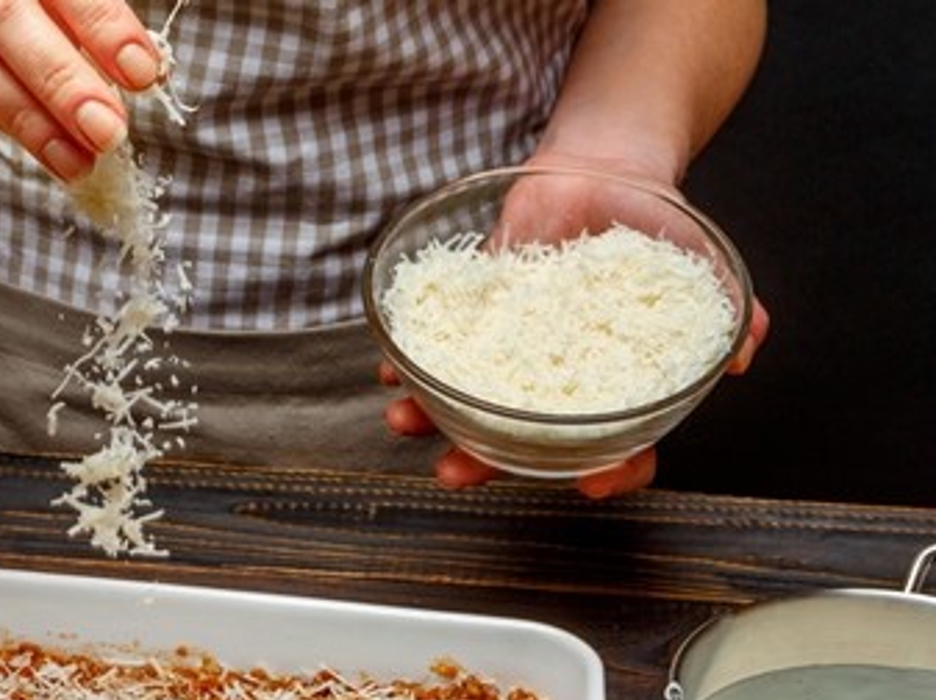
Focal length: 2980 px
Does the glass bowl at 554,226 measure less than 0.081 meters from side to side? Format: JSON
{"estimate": false}
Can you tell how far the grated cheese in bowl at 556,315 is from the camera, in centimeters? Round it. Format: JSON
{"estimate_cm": 111}
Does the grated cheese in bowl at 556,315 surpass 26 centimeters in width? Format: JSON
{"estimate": false}
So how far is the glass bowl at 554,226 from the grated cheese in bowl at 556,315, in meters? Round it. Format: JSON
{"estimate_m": 0.07}
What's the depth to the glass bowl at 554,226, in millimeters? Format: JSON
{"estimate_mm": 1161}
